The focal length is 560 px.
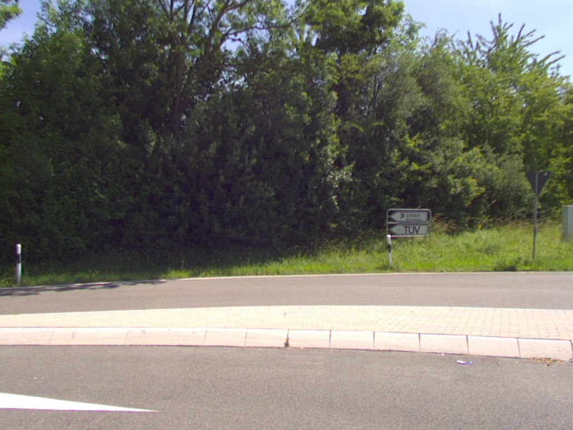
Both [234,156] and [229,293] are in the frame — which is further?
[234,156]

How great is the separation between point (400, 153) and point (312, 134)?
11.8 ft

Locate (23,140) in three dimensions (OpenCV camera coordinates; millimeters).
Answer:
(-8057, -2226, 16296)

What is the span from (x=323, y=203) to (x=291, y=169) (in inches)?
64.5

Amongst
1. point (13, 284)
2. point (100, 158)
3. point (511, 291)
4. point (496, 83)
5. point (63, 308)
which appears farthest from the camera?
point (496, 83)

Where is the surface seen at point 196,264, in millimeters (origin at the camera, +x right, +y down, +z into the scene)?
(-2921, 1568, 17716)

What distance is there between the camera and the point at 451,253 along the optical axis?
19.2 metres

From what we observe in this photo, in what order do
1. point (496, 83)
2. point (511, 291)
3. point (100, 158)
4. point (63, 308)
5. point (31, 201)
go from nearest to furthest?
point (63, 308) → point (511, 291) → point (31, 201) → point (100, 158) → point (496, 83)

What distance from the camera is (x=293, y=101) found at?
1841 cm

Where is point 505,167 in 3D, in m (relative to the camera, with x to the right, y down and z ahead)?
(9.01, -1.91, 24.09)

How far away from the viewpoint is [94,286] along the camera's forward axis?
13.4 m

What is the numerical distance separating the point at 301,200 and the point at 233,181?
98.1 inches

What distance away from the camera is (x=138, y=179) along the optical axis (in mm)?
17567

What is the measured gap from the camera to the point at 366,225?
20572mm

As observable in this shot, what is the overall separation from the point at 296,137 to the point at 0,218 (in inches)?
375

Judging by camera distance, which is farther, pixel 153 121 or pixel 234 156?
pixel 153 121

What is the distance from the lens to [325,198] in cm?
1948

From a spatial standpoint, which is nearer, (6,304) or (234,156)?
(6,304)

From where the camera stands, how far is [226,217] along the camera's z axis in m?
18.5

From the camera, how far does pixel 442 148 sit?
2207cm

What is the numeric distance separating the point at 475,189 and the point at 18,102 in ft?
55.7

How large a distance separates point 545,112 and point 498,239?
776 centimetres

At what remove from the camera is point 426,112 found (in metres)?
22.6
